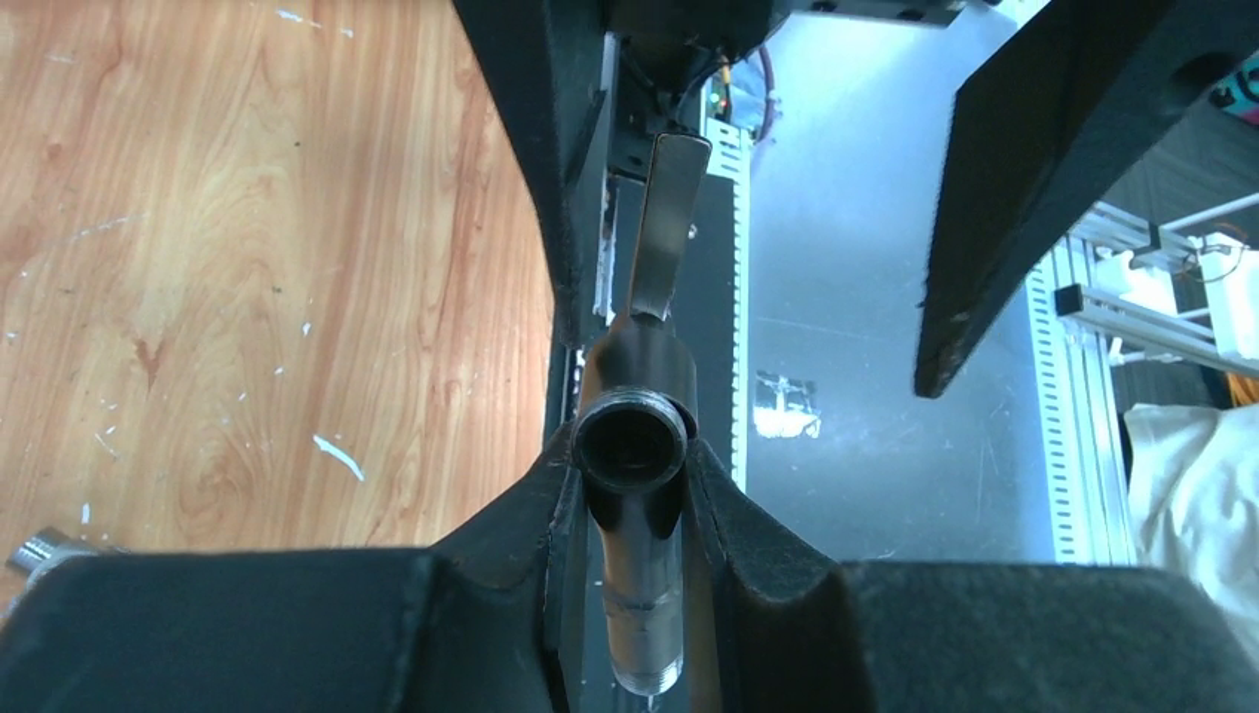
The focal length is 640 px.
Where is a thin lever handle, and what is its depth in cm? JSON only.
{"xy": [679, 155], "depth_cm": 14.5}
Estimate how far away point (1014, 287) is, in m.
0.127
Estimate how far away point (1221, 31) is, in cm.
8.9
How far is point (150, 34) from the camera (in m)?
0.340
